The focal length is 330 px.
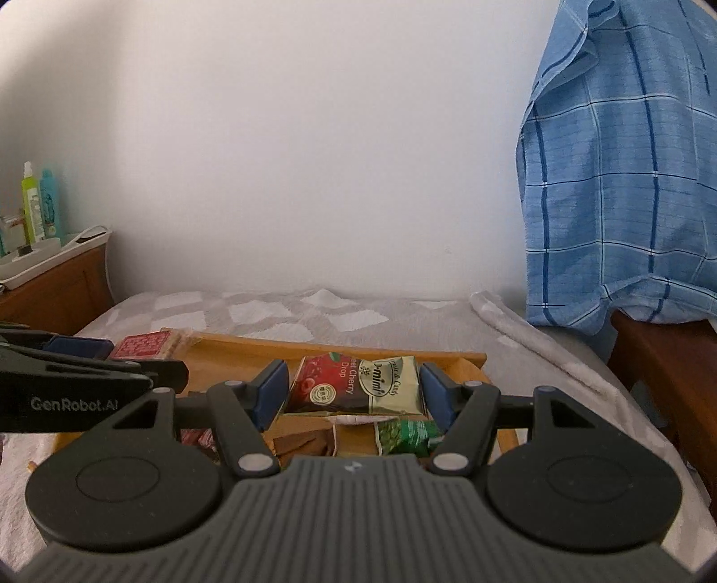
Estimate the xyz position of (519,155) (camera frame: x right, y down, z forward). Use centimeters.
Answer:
(25.5, -20.2, 44.6)

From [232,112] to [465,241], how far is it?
45.9 cm

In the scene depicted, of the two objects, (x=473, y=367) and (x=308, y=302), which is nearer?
(x=473, y=367)

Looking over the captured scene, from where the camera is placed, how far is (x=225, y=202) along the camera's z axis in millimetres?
555

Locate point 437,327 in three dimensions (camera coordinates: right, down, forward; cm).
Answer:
(11.6, 5.8, 46.0)

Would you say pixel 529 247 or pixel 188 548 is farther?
pixel 529 247

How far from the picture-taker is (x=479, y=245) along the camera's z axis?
0.541 metres

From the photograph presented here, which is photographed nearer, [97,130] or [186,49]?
[186,49]

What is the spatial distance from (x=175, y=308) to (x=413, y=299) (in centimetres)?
41.7

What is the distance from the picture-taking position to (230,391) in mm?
88

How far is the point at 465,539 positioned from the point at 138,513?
0.051 metres

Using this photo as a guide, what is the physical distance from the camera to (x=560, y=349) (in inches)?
14.33

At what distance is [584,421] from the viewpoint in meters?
0.065

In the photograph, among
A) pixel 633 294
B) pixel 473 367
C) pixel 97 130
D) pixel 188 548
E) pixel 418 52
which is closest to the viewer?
pixel 188 548

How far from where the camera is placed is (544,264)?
476 millimetres

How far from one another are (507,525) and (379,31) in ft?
1.921

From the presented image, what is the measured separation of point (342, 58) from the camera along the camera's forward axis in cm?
44.5

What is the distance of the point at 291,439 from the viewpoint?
0.222 m

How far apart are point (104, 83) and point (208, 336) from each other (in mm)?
626

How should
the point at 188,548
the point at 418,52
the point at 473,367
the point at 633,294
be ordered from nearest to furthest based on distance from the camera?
the point at 188,548 → the point at 473,367 → the point at 633,294 → the point at 418,52

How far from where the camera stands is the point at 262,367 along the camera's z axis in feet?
1.095

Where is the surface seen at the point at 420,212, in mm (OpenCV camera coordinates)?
(107, -120, 533)

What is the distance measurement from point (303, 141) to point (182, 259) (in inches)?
13.10
